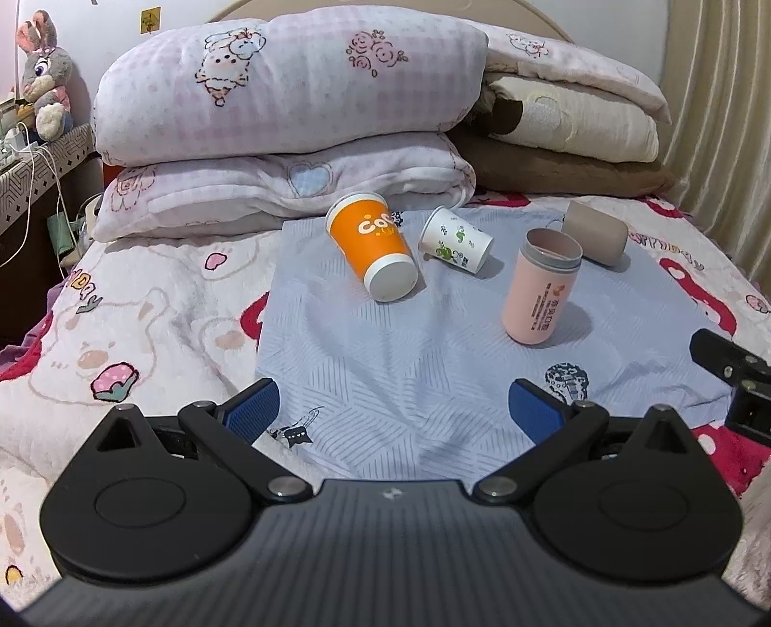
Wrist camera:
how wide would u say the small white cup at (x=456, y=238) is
5.7 cm
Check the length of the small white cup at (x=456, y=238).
8.5 cm
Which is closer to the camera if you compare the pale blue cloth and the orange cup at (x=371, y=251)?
the pale blue cloth
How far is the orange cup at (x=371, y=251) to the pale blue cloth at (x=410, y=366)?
13.2 cm
